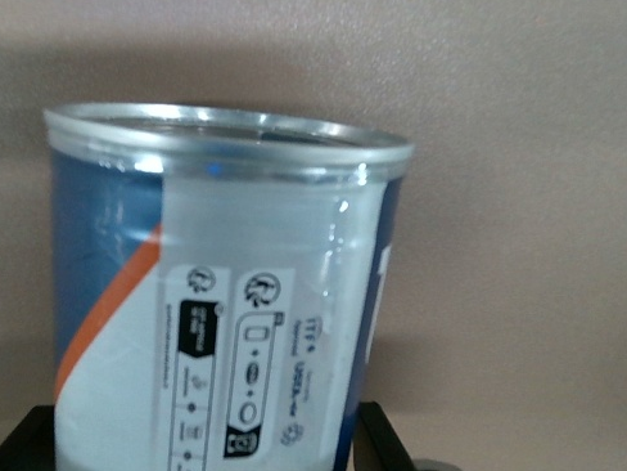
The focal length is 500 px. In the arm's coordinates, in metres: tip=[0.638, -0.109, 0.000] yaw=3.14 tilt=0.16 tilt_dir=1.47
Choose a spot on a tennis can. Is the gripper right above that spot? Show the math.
Tennis can: pixel (226, 332)
Spot straight below the gripper: (208, 405)
Gap right in the image ≈ 0.010 m
Gap up in the image ≈ 0.058 m
Image right, in the arm's axes = (cos(yaw), sin(yaw)) = (cos(3.14), sin(3.14)) = (-1.000, 0.002)
Image up, in the arm's axes = (-sin(yaw), cos(yaw)) = (-0.002, -1.000)
Move = gap right · image right + gap up · image up = 0.010 · (-1.000, 0.002) + 0.058 · (-0.002, -1.000) = (-0.010, -0.058) m
Target = tip + move = (0.638, -0.109) + (-0.010, -0.058) = (0.628, -0.167) m
Distance to move = √((-0.010)² + (-0.058)²) = 0.059 m
Lined up (within 0.02 m)? 0.059 ≥ 0.02, so no
